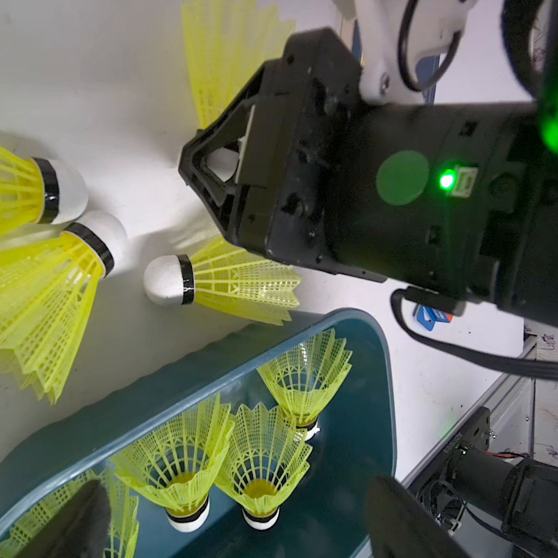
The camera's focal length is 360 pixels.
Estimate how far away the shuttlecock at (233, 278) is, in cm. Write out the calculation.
Actual size ≈ 7.8 cm
Edge pixels: (149, 264), (293, 289)
Apparent size = √((293 - 149)² + (289 - 264)²) = 146 px
Distance from the camera = focal length · actual size / apparent size = 360 · 7.8 / 146 = 19.2 cm
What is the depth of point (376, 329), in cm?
22.3
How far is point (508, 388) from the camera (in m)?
0.573
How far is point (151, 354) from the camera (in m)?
0.207
